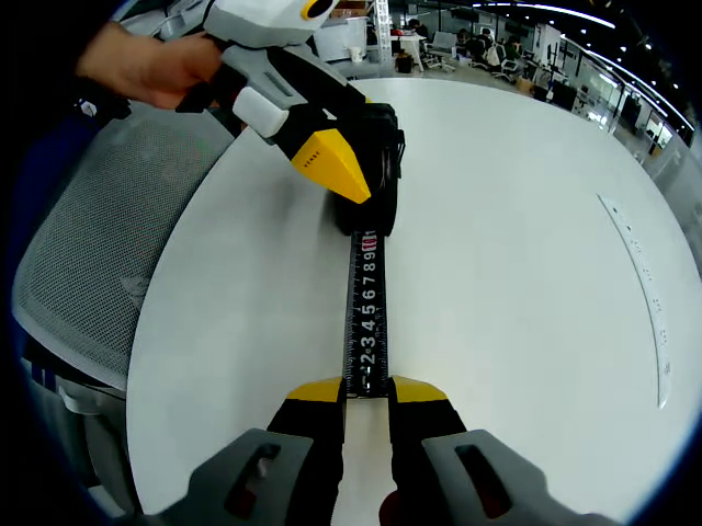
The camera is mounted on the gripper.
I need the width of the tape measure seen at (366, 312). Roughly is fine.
2 cm.

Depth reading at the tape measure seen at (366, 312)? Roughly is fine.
13 cm.

